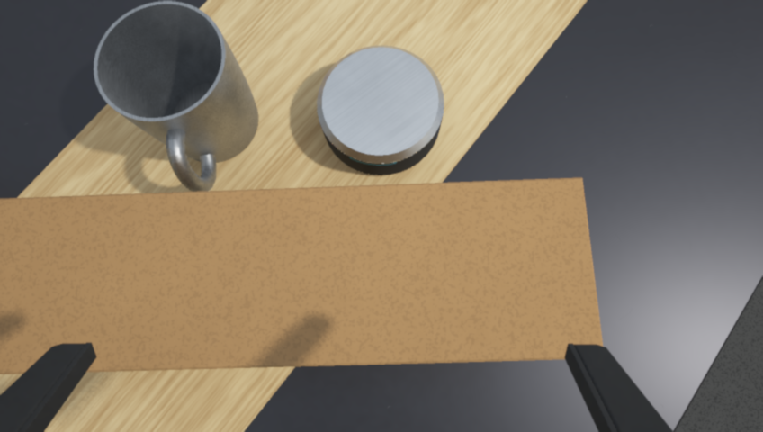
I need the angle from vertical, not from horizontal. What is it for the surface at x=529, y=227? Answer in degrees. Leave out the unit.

90

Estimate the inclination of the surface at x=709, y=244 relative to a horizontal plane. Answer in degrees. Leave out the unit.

0

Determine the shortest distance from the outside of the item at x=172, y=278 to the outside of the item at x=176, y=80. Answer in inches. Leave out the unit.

1.1

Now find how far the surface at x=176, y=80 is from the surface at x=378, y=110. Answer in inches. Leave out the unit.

5.9

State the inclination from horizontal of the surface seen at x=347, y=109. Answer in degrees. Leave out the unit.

0

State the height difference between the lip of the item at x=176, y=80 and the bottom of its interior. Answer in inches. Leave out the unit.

3.3

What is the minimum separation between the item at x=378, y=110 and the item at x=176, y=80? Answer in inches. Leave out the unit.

1.8

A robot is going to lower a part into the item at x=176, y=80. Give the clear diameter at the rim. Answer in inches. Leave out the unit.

2.8

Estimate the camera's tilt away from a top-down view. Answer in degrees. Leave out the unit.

13

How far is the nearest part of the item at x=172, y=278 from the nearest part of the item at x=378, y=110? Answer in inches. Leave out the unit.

1.9

